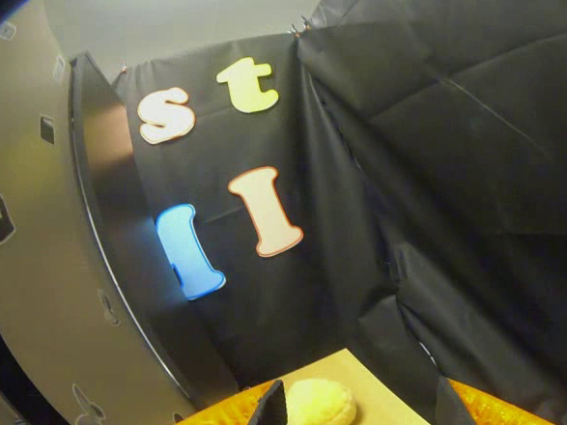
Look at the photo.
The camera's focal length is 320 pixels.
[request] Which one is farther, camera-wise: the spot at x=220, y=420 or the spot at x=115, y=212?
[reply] The spot at x=115, y=212.
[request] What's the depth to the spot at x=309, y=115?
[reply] 1033mm.
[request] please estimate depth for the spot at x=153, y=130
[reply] 875mm.
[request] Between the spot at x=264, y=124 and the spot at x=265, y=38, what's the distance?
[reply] 463mm.
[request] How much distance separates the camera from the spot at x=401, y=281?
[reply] 891mm.
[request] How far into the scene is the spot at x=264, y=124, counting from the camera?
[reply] 1000mm.
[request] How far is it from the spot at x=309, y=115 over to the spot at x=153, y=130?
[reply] 522mm.
